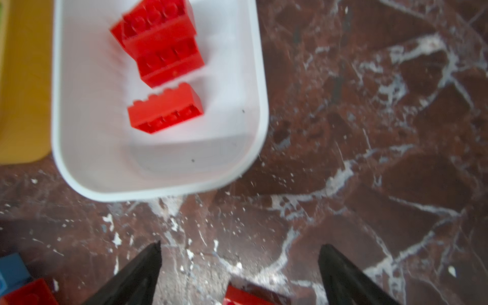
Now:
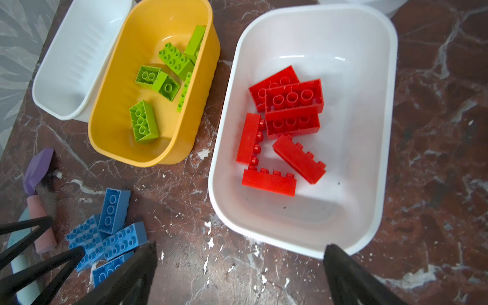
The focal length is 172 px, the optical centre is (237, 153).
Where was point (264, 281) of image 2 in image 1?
[190, 256]
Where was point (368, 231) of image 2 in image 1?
[258, 131]
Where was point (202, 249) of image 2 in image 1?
[108, 252]
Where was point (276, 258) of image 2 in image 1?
[198, 223]
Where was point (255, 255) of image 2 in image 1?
[174, 229]
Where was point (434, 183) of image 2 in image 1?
[330, 79]
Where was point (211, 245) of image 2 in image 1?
[118, 243]
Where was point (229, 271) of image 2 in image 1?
hidden
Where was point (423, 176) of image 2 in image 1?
[320, 76]
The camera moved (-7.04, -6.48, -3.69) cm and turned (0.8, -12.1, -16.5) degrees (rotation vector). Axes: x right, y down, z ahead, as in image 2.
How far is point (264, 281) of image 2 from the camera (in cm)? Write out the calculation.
Same point in image 1: (190, 256)
Lens distortion: small, but non-square pixels can throw off triangulation
Depth ≈ 21.9 cm
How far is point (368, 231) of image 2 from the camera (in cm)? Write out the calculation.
Same point in image 1: (258, 131)
Lens distortion: small, but non-square pixels can throw off triangulation
Depth ≈ 14.4 cm
